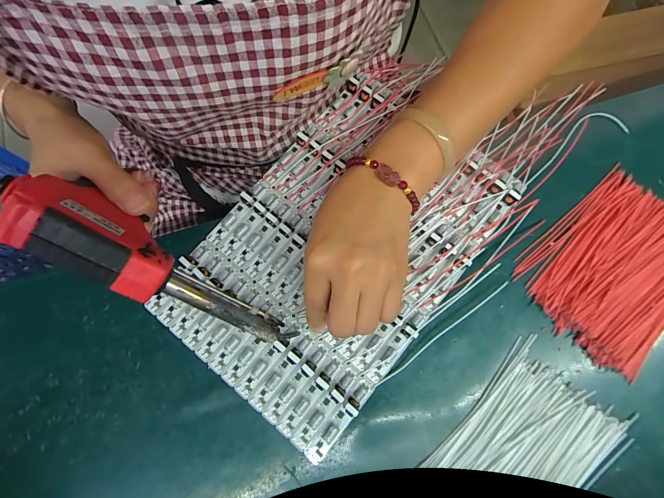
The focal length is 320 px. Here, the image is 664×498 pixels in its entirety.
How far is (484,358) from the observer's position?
0.270m

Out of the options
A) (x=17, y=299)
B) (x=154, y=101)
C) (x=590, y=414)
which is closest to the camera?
(x=154, y=101)

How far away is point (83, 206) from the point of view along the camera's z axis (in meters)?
0.183

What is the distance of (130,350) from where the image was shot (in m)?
0.268

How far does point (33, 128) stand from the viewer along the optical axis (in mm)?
234

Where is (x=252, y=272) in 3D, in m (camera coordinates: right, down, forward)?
(-0.070, 0.021, 0.281)

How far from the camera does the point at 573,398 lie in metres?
0.253

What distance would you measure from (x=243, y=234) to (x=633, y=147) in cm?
37.8

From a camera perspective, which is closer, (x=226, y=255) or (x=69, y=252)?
(x=69, y=252)

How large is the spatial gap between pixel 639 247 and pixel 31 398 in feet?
1.726

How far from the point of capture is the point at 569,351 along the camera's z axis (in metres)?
0.271

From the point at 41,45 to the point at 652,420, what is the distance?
0.491 m

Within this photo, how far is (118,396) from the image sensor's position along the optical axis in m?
0.261

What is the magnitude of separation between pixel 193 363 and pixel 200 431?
0.173ft

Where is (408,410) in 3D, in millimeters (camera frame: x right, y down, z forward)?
(62, 131, 258)

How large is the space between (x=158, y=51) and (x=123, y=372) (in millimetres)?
240

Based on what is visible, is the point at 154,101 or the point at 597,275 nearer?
the point at 154,101

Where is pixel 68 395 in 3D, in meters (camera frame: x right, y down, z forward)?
(-0.214, 0.119, 0.260)

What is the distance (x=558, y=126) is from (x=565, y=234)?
4.15 inches

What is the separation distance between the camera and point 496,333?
0.903ft

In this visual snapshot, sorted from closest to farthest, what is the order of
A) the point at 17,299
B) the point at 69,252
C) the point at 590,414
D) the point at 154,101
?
the point at 69,252, the point at 154,101, the point at 590,414, the point at 17,299

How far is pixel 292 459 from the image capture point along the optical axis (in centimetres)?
25.2

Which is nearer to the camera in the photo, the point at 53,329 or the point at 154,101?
the point at 154,101
